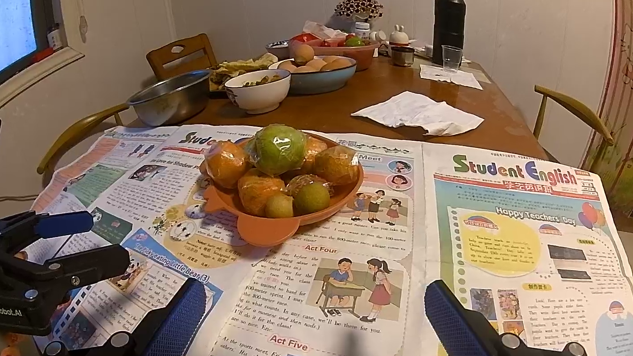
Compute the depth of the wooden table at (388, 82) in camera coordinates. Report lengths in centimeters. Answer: 54.4 cm.
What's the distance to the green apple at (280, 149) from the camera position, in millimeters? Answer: 215 mm.
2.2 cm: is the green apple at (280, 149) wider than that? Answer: Yes.
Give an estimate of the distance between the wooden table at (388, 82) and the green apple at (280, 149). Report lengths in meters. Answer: 0.443 m.
